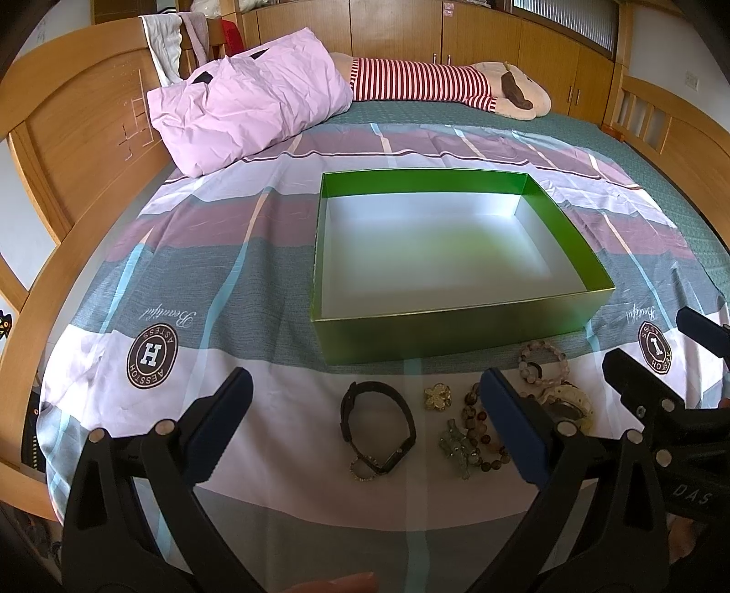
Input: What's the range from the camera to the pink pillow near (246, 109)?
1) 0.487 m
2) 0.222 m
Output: 1) 0.487 m
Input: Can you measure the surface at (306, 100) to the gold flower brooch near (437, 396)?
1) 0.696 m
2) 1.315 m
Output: 1) 0.696 m
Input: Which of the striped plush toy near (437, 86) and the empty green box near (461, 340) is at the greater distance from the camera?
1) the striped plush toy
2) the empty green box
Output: 1) the striped plush toy
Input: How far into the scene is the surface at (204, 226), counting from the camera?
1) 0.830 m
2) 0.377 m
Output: 2) 0.377 m
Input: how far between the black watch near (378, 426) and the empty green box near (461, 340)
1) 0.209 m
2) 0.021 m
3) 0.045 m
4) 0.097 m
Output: 4) 0.097 m
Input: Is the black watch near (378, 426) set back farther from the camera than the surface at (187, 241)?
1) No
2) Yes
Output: 1) No
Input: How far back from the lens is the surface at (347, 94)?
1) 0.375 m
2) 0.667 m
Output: 2) 0.667 m
